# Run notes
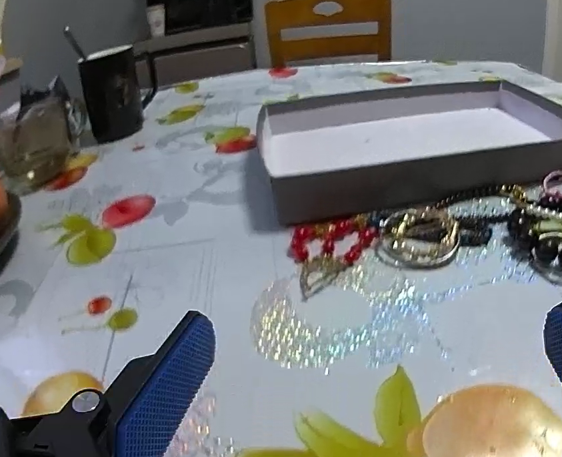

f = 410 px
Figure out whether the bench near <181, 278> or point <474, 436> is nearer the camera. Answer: point <474, 436>
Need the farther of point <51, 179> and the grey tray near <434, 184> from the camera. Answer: point <51, 179>
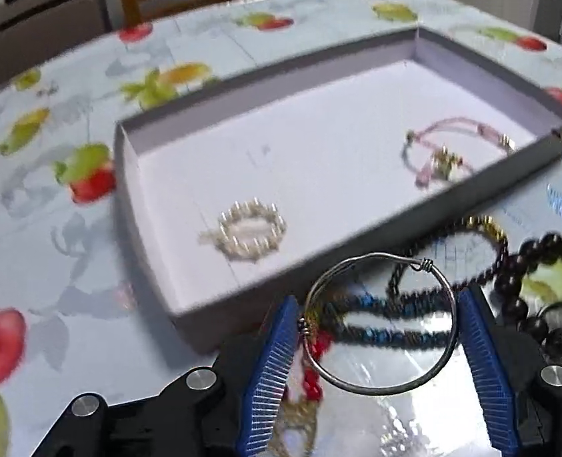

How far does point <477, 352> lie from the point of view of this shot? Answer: 90 millimetres
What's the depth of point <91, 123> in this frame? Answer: 372 millimetres
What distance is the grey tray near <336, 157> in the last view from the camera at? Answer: 280 millimetres
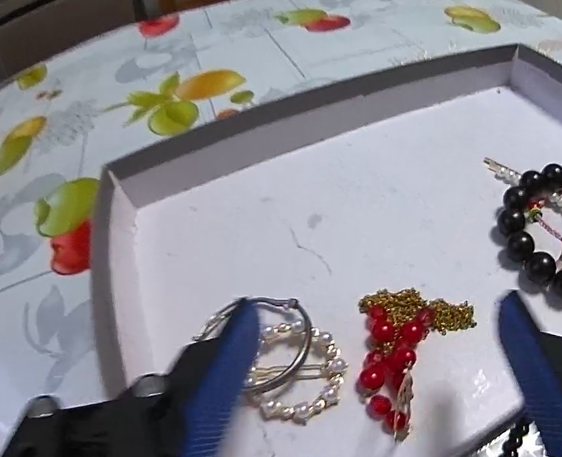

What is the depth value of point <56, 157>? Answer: 294 millimetres
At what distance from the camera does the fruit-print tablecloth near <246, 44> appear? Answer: 377 millimetres
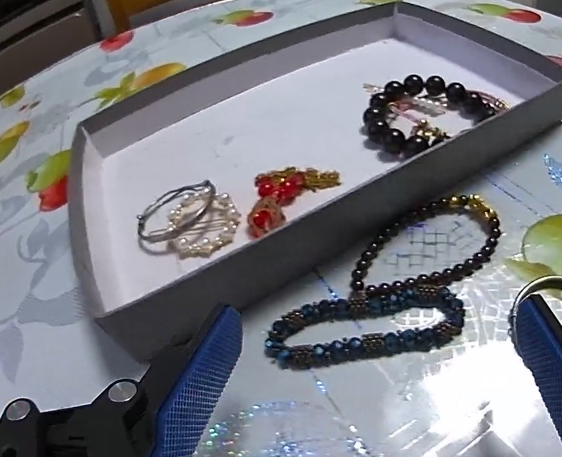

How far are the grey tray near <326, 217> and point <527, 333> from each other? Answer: 90 millimetres
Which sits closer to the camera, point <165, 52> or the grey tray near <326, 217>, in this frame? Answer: the grey tray near <326, 217>
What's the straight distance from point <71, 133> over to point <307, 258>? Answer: 294 millimetres
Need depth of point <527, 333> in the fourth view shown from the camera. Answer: 97 millimetres
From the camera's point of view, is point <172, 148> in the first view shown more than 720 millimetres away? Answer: no
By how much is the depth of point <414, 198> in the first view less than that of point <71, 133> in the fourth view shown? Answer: 71 millimetres
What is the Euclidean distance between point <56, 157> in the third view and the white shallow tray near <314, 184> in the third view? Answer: 218 millimetres
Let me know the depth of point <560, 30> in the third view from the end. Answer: 2003 millimetres
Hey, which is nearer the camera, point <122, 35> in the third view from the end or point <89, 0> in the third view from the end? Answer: point <122, 35> in the third view from the end
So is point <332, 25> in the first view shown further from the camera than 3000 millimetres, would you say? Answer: no
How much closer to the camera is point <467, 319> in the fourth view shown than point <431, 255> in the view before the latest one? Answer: 30 millimetres
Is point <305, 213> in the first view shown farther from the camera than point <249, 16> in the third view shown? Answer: no
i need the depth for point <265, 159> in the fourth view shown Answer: 248 millimetres
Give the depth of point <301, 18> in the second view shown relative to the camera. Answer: 498 millimetres
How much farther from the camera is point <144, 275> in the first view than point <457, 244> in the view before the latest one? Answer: 78 millimetres
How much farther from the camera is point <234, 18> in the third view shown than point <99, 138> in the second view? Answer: 88 millimetres
